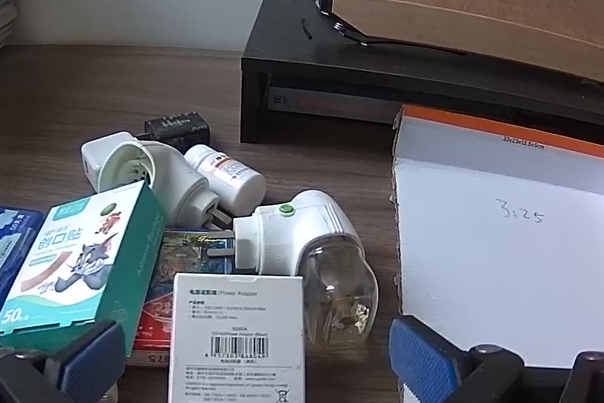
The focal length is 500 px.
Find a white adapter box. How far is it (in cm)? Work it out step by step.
Location: (238, 359)
Endpoints: (170, 359), (304, 359)
Size in pixels = 304 − 170 = 134 px
Actual size ≈ 5.7 cm
Depth = focal length × actual size ÷ size in pixels = 500 × 5.7 ÷ 134 = 21.3 cm
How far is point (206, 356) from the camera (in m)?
0.202
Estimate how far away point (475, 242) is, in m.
0.320
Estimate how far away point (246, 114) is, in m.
0.392
